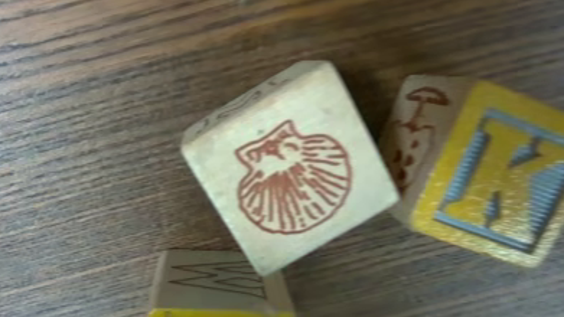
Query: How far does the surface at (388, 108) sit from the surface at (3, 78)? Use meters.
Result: approximately 0.089 meters
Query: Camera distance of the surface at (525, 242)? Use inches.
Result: approximately 3.7 inches
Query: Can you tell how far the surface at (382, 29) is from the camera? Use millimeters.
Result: approximately 112 millimeters
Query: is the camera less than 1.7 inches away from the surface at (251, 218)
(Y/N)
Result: N
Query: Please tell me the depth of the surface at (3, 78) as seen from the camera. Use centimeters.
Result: approximately 10.2 centimeters
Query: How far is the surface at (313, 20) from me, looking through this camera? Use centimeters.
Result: approximately 10.9 centimeters
